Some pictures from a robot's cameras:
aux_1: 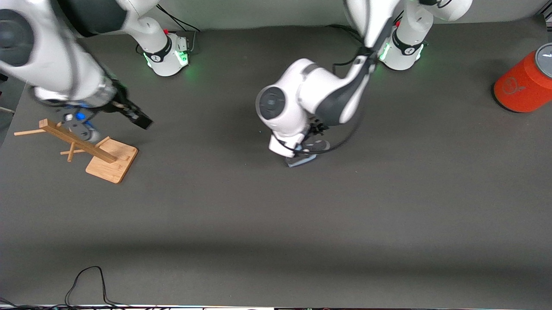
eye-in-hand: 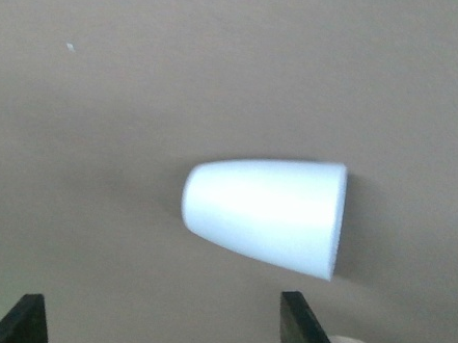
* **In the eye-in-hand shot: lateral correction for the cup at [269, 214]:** right
